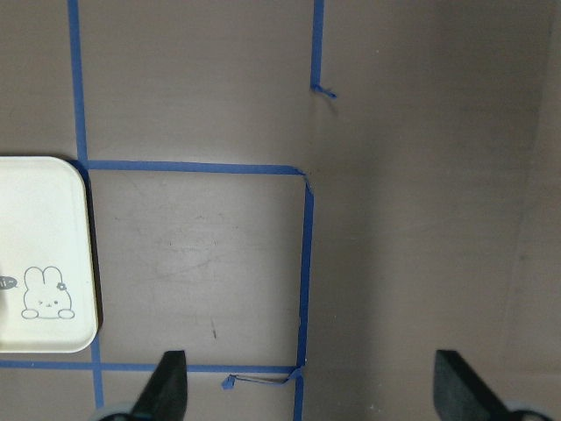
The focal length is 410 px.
**How far would my fingertips travel in a straight line to get to the bunny drawing?
[A] 40.7 cm [B] 61.0 cm**
[A]

